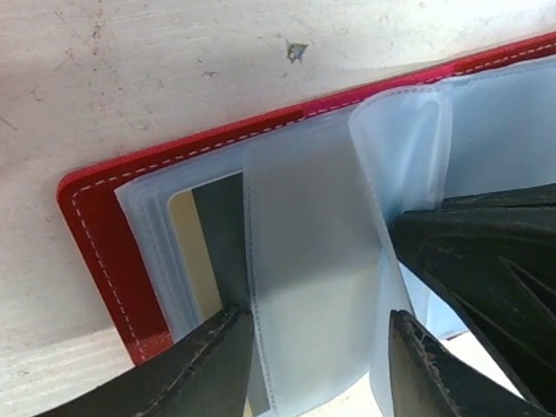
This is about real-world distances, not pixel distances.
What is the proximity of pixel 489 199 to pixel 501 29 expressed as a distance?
0.045 meters

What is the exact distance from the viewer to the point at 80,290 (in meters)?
0.144

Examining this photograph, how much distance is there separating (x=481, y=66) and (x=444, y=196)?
0.121ft

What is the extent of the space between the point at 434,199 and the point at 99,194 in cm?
8.8

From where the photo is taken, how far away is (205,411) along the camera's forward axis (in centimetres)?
10.0

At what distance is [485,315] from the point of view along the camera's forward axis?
0.487 ft

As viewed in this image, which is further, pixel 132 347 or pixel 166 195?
pixel 132 347

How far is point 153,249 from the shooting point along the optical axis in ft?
0.437

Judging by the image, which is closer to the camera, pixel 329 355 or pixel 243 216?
pixel 243 216

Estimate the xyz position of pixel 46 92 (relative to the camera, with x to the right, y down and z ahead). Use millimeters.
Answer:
(-45, -22, 118)

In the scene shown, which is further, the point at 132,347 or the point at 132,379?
the point at 132,347

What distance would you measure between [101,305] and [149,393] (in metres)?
0.066

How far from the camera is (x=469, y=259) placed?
14.5cm

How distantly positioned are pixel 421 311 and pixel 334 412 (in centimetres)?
5.8

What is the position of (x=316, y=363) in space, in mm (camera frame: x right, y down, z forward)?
(12, 49, 175)

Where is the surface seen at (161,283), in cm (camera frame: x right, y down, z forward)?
(-2.8, 1.8, 13.9)

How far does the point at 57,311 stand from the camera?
14.5 centimetres

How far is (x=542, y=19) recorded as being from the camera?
153 mm

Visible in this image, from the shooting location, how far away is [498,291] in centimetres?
14.2

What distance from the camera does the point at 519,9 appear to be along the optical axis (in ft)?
0.488

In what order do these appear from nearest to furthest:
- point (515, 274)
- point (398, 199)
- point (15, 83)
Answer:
point (15, 83), point (515, 274), point (398, 199)

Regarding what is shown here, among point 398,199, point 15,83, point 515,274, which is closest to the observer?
point 15,83

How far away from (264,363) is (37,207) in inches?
2.93
